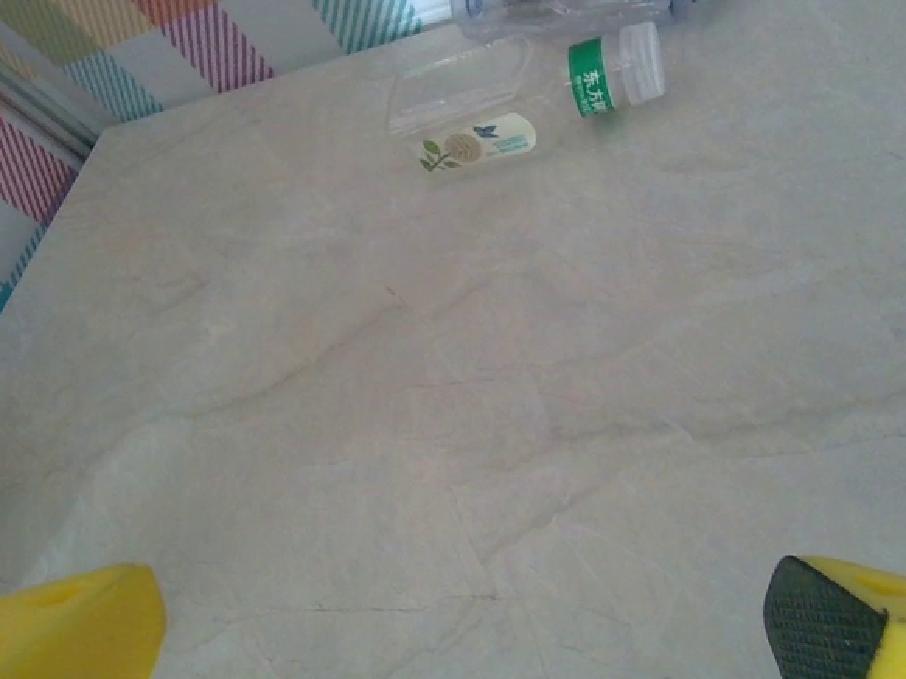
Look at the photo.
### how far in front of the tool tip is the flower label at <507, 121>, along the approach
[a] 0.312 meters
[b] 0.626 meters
[a]

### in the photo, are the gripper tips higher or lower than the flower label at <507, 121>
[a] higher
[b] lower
[b]

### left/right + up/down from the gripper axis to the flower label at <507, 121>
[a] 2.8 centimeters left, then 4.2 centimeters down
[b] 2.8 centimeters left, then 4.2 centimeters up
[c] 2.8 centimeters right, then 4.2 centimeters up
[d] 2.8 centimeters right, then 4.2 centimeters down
[c]

